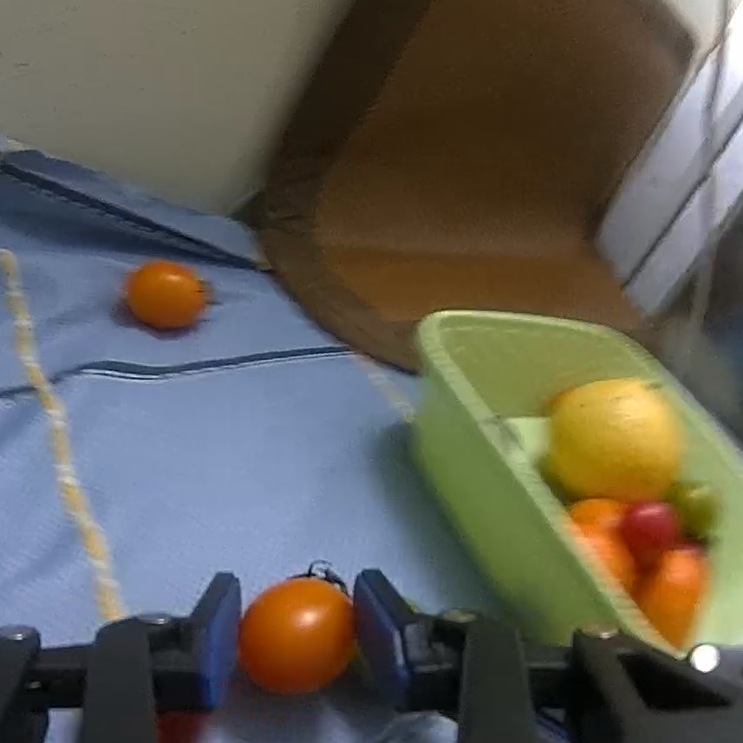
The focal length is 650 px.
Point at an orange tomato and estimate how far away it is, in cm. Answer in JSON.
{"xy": [296, 639], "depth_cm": 14.3}
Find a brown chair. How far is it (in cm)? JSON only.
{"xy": [473, 128], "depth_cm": 36.6}
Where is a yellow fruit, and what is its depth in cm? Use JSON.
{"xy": [614, 438], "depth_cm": 24.3}
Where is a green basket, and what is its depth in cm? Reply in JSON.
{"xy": [473, 466], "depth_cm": 22.2}
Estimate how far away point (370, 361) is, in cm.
31.2
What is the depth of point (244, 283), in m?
0.322
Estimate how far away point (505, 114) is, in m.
0.367
